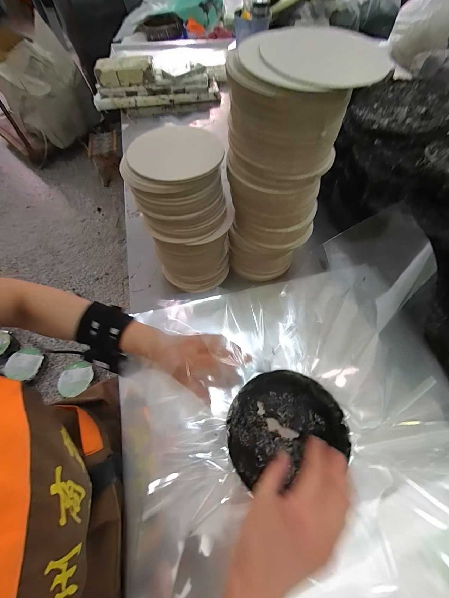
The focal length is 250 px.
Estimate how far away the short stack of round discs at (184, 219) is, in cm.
45.9
